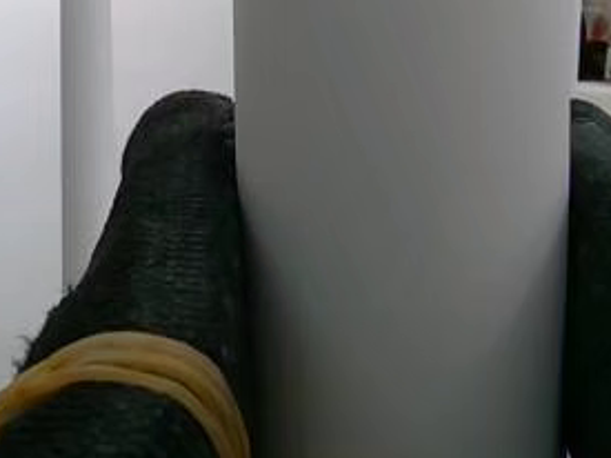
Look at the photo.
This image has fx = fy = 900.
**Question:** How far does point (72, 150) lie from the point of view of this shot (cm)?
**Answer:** 53.0 centimeters.

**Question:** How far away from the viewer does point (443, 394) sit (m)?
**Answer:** 0.074 meters.

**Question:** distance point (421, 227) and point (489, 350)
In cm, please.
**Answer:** 1.2 centimeters.

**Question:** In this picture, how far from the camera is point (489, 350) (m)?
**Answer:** 0.074 meters.

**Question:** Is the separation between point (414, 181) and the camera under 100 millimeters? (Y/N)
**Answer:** Y.

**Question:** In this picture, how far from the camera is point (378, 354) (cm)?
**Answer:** 7.3 centimeters.

